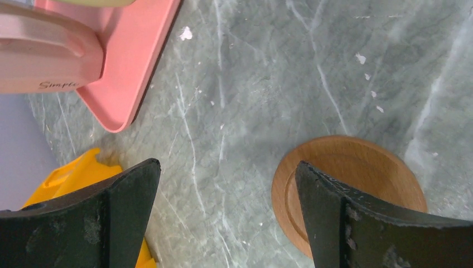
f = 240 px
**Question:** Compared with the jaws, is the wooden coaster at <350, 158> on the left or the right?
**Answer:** right

